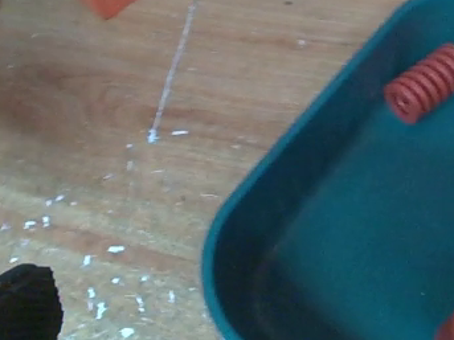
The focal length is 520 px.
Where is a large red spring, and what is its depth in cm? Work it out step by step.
Pixel: (441, 73)
Endpoints: (417, 64), (442, 99)
Size in the image = √((442 − 417)² + (99 − 64)²) = 43 px
Real size ≈ 2.8 cm
Distance = focal length × real size / size in the image = 520 × 2.8 / 43 = 33.9 cm
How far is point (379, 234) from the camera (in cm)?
29.5
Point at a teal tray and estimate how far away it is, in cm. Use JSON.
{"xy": [365, 228], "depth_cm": 29.8}
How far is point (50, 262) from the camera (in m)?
0.31
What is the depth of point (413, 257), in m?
0.29
